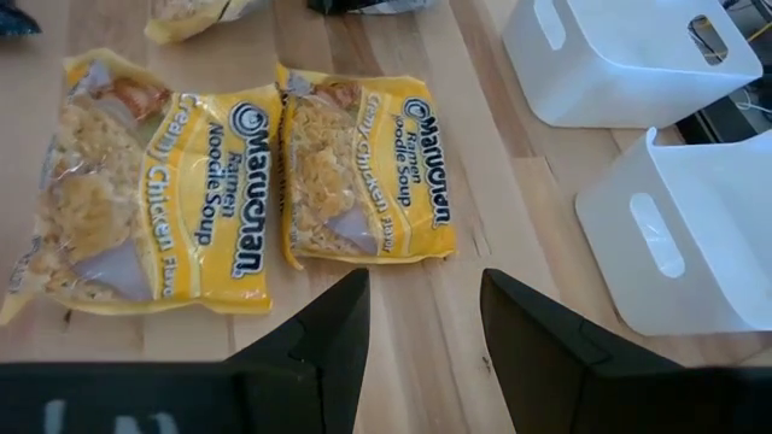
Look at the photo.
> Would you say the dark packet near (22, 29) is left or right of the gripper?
Going by the photo, left.
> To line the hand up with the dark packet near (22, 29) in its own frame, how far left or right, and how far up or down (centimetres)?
To line the gripper up with the dark packet near (22, 29) in its own frame, it should move 23.8 cm to the left and 7.9 cm up.
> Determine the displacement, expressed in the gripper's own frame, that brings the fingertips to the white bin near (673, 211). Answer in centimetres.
The TCP reaches the white bin near (673, 211) after a tool-frame translation of 16.2 cm to the right, 2.5 cm down and 13.1 cm forward.
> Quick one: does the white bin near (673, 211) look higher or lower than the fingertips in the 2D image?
The white bin near (673, 211) is higher in the 2D image.
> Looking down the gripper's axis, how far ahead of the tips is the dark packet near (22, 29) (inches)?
Looks like 6.6 in.
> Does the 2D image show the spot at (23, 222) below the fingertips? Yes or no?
No.
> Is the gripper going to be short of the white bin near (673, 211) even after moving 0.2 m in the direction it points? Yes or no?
No.
